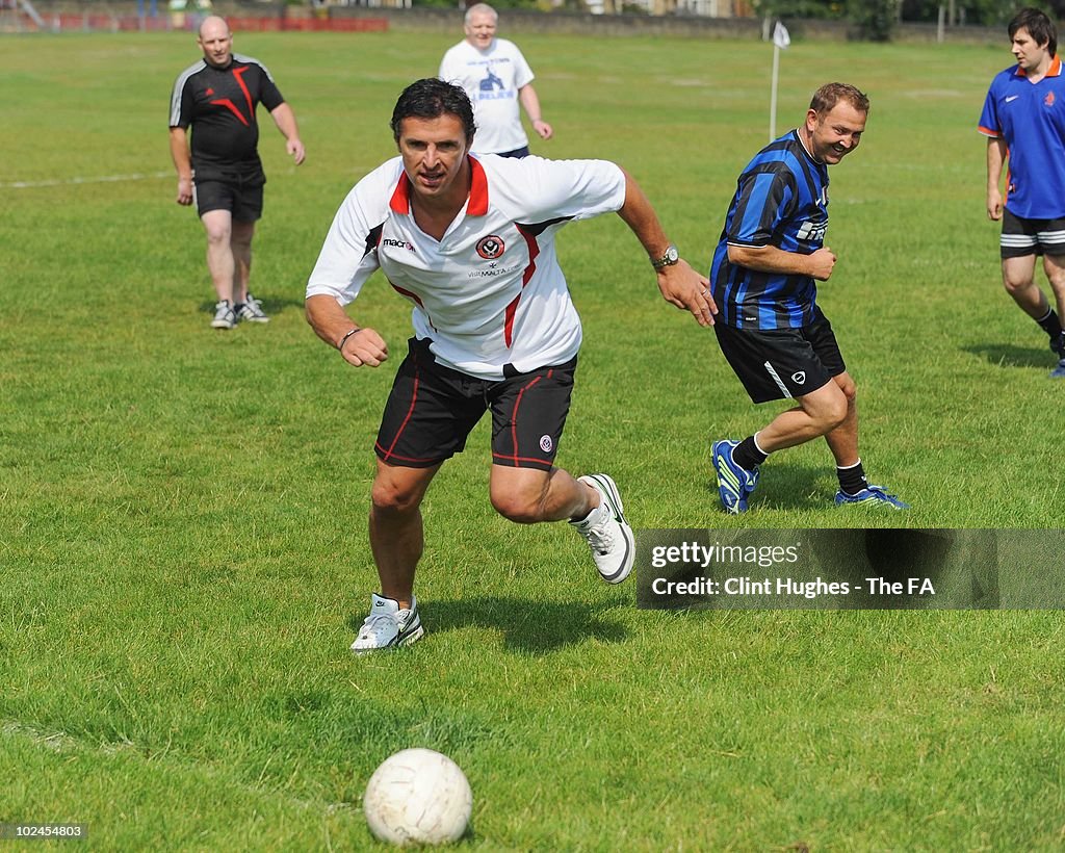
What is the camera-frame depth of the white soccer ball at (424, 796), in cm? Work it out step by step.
Edge pixels: (363, 797), (473, 796)
Actual span parallel to the image plane ≈ 31.9 cm
Span in pixels = √((473 - 363)² + (797 - 796)²) = 110 px
Focal length ≈ 2960 px
Distance = focal length · actual span / span in pixels = 2960 · 31.9 / 110 = 858.4 cm
